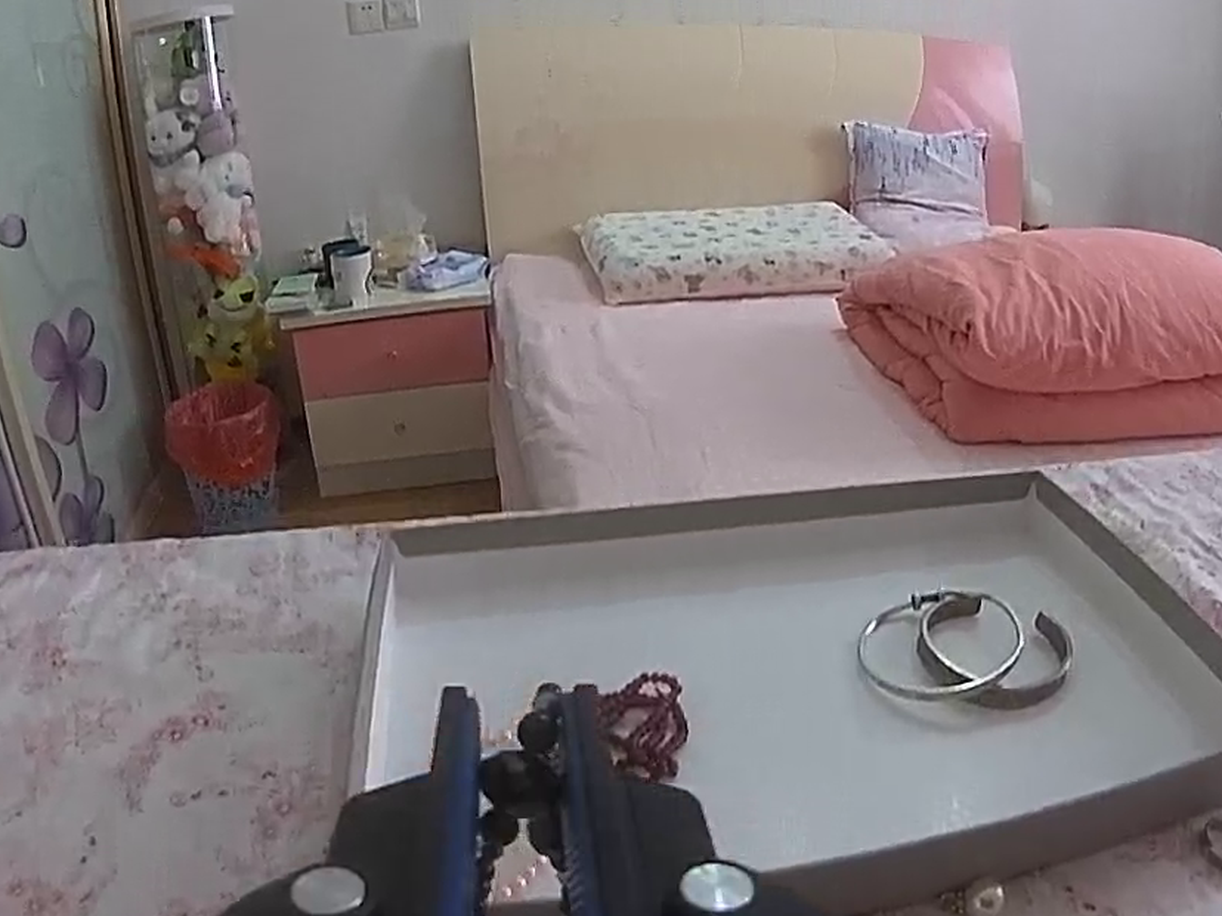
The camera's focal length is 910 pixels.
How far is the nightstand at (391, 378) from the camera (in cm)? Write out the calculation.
Physical size ≈ 45.9 cm
Edge pixels: (381, 291), (404, 488)
Size in pixels = √((404 − 381)² + (488 − 291)²) = 198 px
Distance = focal length × physical size / size in pixels = 910 × 45.9 / 198 = 211.0 cm
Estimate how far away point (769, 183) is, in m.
2.127
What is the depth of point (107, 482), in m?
1.858
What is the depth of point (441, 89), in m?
2.055
